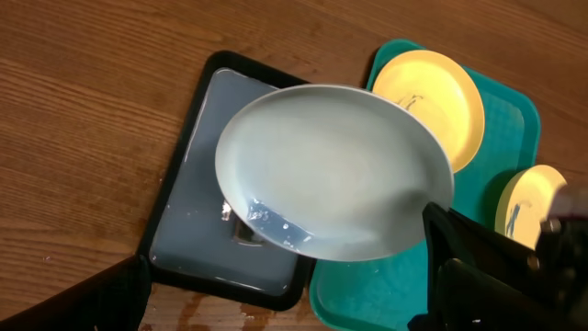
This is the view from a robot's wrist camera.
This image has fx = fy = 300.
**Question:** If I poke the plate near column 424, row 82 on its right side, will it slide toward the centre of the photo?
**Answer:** yes

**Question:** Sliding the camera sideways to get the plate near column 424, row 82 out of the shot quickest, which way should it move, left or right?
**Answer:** left

